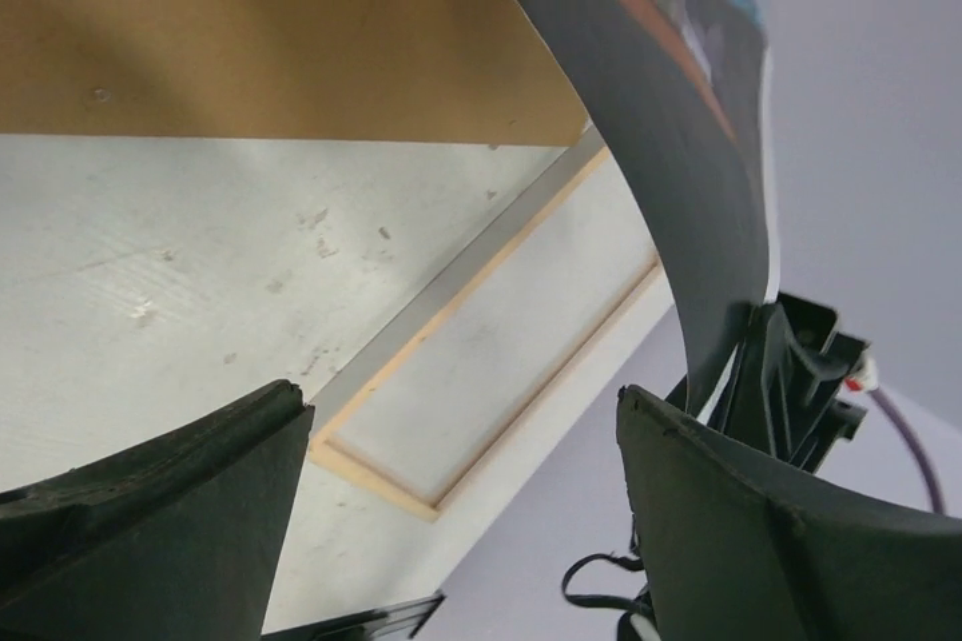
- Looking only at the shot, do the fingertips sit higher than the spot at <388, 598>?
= yes
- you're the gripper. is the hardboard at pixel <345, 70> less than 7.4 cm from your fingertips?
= no
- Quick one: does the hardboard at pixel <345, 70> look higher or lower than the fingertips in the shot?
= higher
